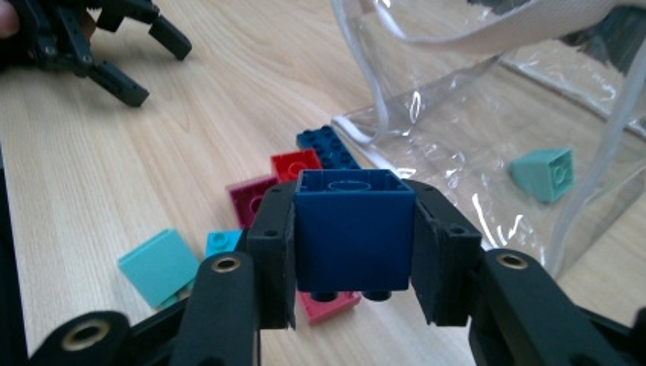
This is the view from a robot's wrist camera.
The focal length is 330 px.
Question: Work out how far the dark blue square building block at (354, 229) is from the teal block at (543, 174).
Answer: roughly 23.2 cm

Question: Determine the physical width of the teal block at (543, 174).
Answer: roughly 4.7 cm

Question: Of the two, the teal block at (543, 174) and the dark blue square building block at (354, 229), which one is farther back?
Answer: the teal block

